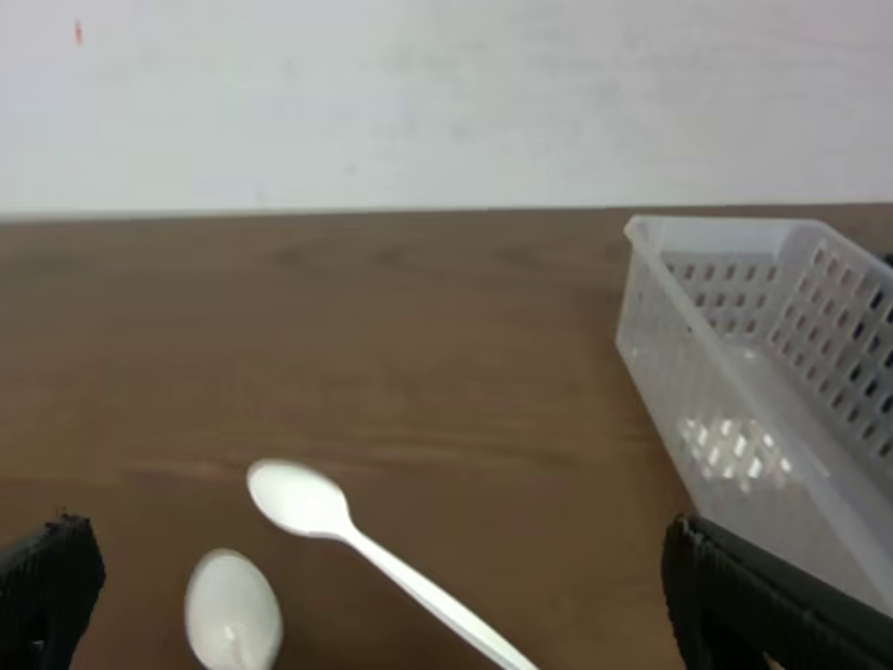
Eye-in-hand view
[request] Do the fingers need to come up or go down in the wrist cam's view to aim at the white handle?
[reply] down
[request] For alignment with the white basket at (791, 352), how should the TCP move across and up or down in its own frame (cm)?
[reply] right by 27.3; down by 10.9
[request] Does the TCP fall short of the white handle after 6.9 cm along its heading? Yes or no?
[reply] yes
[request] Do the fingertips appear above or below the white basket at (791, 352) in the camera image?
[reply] below
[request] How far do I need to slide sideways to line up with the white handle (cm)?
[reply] right by 2.1
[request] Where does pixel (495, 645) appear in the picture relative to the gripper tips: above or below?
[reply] below
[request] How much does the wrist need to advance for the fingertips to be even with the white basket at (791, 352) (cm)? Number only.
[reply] 27.6
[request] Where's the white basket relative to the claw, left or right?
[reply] right
